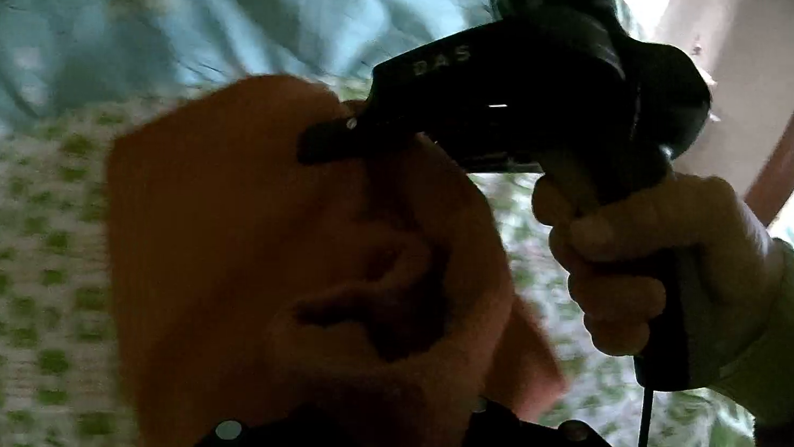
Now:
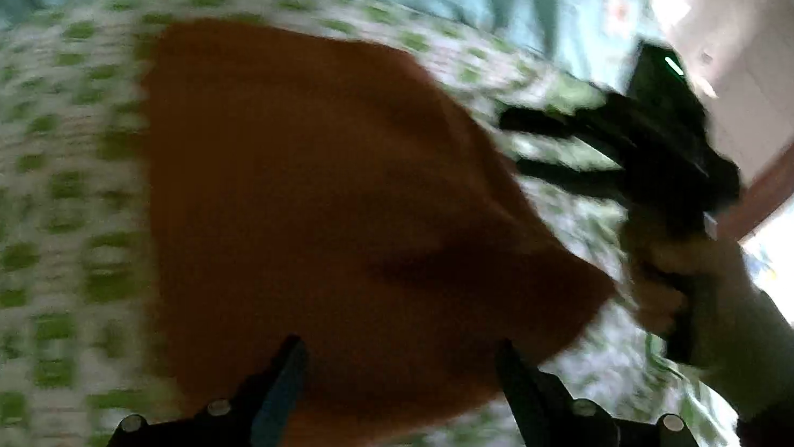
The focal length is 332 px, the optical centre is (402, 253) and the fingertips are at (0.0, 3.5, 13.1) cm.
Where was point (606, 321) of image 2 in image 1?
[621, 365]
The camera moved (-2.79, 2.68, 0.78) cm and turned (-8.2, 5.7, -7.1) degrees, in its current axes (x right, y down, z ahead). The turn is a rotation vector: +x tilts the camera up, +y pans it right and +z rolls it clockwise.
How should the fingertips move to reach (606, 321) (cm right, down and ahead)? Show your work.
Match in image 1: (621, 365)
Lens distortion: too large to triangulate
Estimated depth ≈ 27.4 cm
Right of the camera ≈ 19.9 cm
Down from the camera ≈ 6.6 cm
From the fingertips = (right, down, depth) − fingertips = (19.9, 6.6, 27.4) − (0.0, 3.5, 13.1) = (19.9, 3.1, 14.3) cm
Between the fingers? no
